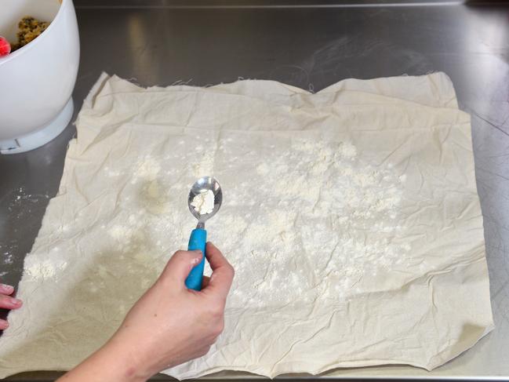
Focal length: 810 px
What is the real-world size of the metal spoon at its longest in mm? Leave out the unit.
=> 140
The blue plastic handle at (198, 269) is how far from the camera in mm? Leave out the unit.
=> 970
